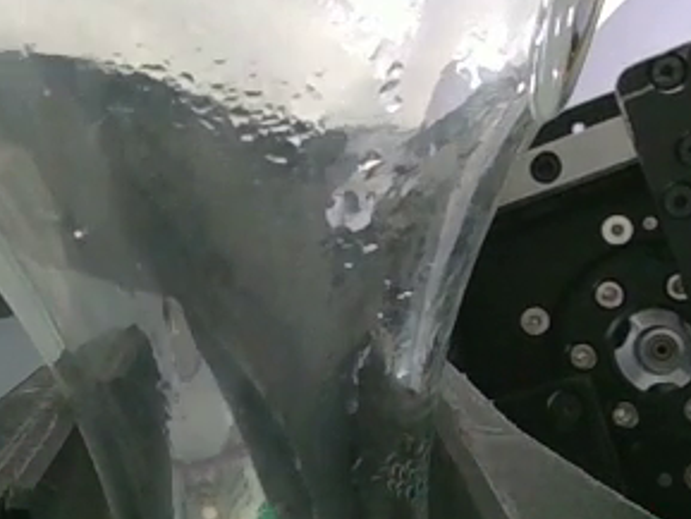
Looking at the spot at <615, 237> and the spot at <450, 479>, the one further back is the spot at <615, 237>.
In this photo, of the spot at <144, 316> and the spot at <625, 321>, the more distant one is the spot at <625, 321>.
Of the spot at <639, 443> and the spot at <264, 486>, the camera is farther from the spot at <639, 443>.
